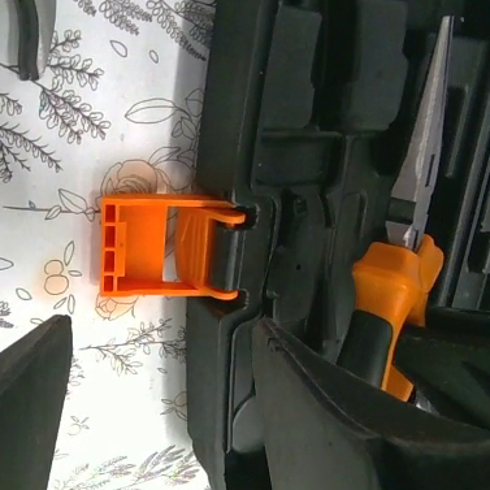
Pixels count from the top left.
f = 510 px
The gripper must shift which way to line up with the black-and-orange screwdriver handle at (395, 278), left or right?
right
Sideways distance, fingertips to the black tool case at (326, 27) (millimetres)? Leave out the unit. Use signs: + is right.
60
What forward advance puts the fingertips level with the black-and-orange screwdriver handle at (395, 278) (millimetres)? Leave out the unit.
21
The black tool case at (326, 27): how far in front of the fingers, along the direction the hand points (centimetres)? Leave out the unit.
9.9
